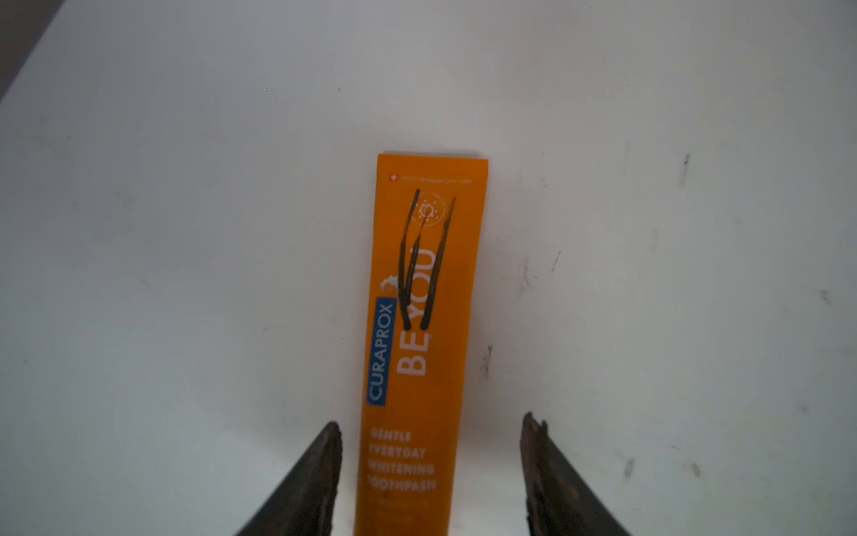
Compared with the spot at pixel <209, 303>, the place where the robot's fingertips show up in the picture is lower.
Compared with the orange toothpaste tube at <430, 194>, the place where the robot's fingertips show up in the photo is lower.
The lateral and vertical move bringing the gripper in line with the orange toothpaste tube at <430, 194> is 1 mm right and 58 mm up.
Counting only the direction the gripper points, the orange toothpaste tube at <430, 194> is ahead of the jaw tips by 52 mm.
